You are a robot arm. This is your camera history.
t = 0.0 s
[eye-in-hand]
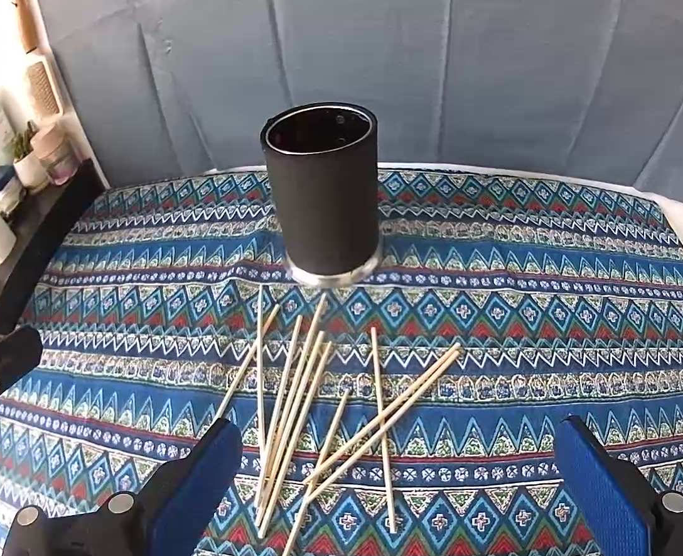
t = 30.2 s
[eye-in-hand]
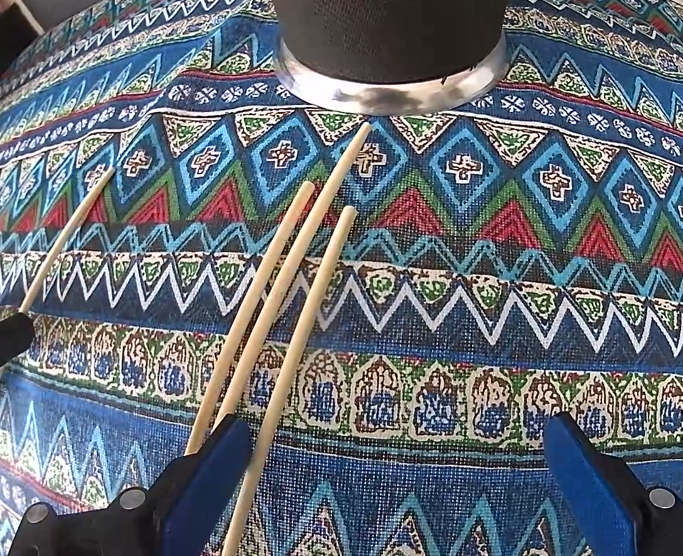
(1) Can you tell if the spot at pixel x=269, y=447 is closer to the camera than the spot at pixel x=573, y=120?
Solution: yes
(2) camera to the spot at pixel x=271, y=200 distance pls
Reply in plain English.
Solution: It's 0.148 m away.
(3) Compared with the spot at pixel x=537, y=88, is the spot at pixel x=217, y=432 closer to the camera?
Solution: yes
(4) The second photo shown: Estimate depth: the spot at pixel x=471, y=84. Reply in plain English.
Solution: That's 0.151 m.
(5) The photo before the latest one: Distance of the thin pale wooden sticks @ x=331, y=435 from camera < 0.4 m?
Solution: yes
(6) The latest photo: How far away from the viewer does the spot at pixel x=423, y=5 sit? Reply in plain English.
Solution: It's about 0.111 m away.
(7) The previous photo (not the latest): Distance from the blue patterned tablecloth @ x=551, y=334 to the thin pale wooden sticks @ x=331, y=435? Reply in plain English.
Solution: My estimate is 0.250 m.
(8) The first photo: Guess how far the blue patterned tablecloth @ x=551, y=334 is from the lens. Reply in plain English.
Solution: Close to 0.364 m.
